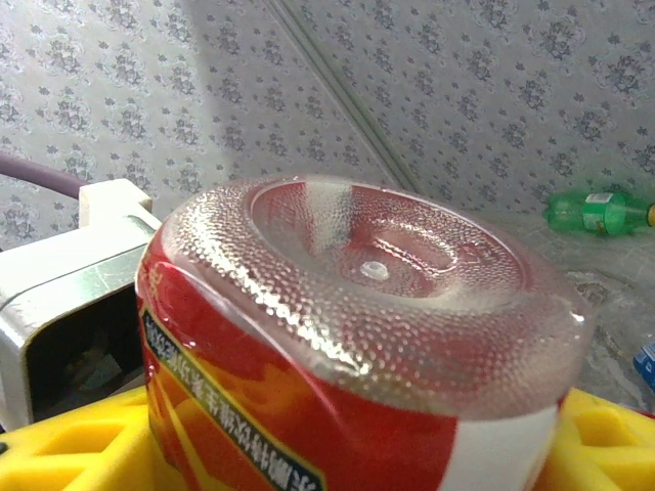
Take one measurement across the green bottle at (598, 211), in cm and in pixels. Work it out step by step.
Real size ≈ 5.7 cm
Edges: (598, 232), (599, 193)
Size in pixels = √((599 - 598)² + (232 - 193)²) = 39 px
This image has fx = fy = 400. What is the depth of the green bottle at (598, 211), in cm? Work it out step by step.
Distance from the camera = focal length × real size / size in pixels = 400 × 5.7 / 39 = 58.5 cm
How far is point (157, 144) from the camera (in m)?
0.689
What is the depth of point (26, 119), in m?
0.597
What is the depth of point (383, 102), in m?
0.797
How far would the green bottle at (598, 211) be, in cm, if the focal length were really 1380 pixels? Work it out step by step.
Distance from the camera = focal length × real size / size in pixels = 1380 × 5.7 / 39 = 201.7 cm
